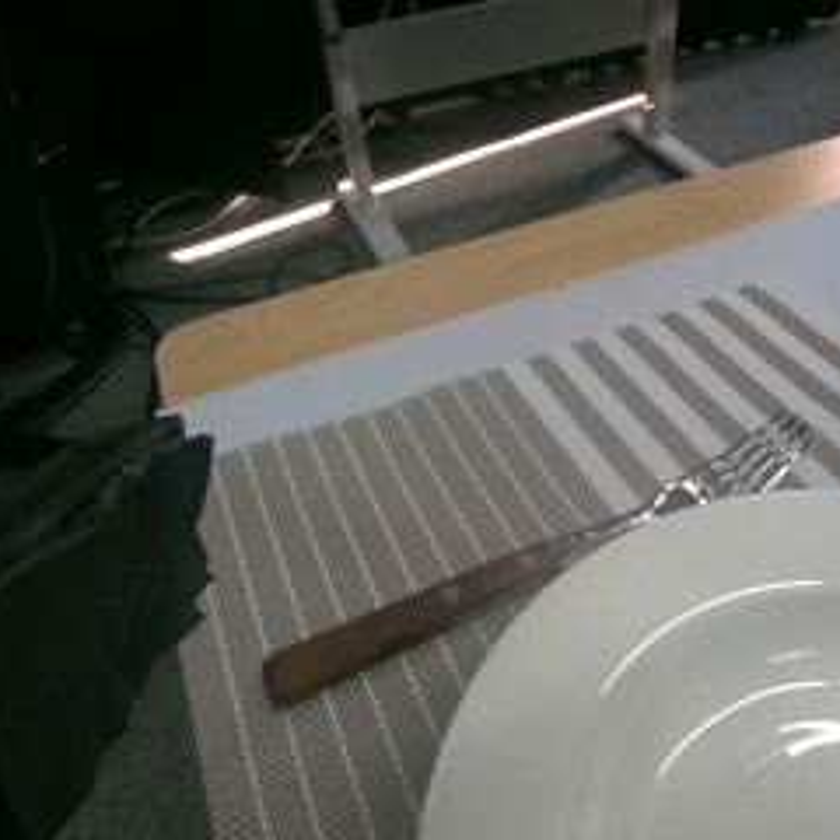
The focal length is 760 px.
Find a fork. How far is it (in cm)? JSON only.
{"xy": [323, 659], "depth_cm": 22.9}
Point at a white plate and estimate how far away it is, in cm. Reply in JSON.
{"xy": [733, 691], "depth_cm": 20.6}
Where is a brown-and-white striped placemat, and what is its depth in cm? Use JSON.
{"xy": [369, 502], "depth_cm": 28.3}
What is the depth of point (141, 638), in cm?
7.6
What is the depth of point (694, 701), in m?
0.20
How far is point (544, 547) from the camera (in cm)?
25.5
